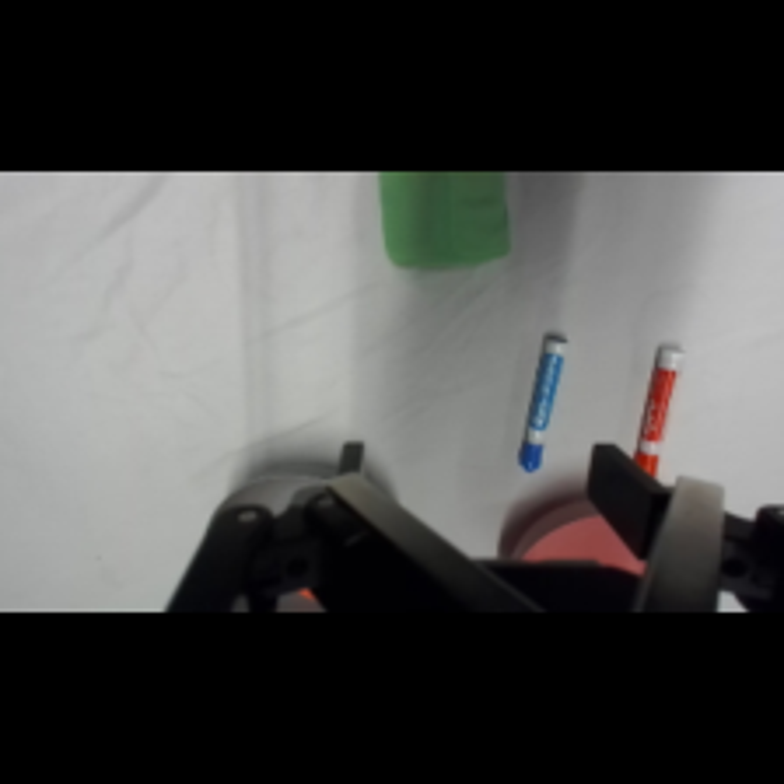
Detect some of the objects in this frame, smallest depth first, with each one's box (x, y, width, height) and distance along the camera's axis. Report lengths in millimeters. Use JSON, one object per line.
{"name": "green cloth", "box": [382, 172, 129, 98], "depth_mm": 328}
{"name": "red marker", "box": [634, 346, 52, 130], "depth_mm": 365}
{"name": "blue marker", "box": [518, 336, 49, 136], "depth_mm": 369}

